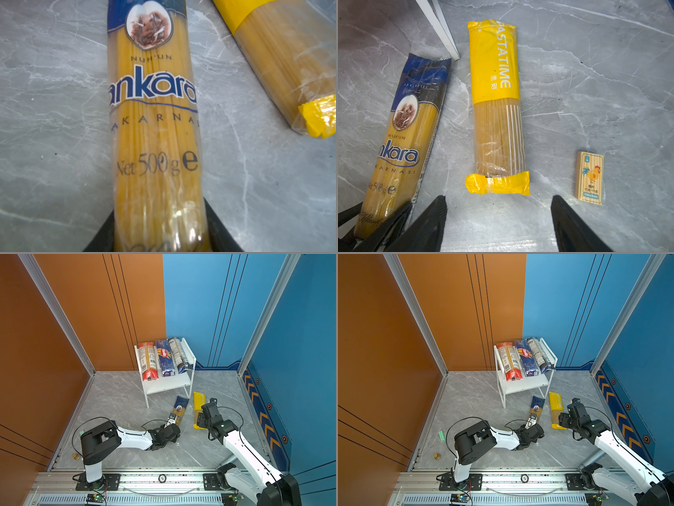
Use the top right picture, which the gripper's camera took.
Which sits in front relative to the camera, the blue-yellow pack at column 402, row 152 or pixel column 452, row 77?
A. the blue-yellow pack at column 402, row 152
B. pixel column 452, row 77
A
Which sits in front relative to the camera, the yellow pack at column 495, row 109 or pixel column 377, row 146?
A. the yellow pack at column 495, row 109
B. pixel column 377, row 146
A
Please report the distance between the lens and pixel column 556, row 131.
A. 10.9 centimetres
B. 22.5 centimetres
B
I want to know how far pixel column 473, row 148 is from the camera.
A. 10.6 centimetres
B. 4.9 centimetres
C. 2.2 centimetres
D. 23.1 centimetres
D
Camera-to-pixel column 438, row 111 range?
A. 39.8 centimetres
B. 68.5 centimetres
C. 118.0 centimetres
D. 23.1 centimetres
D
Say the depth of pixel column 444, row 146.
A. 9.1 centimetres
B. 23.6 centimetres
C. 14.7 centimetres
B
